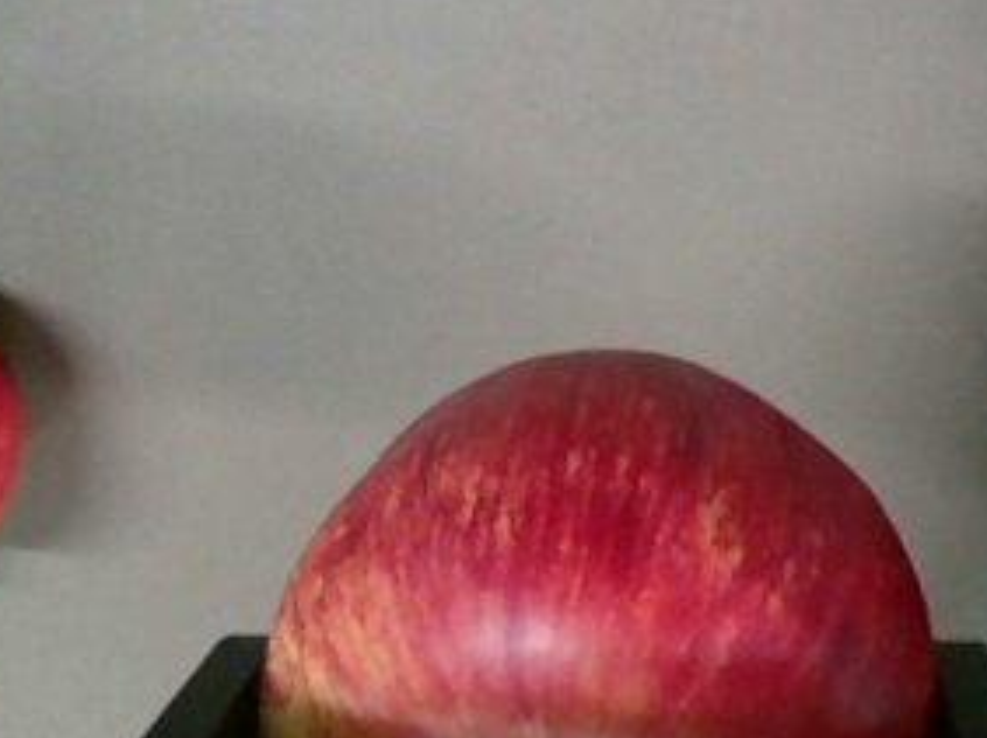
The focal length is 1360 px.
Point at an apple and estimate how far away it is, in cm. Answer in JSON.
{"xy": [600, 648], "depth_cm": 12.4}
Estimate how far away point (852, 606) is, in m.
0.133
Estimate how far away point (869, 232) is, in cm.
31.3
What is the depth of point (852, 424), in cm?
32.8
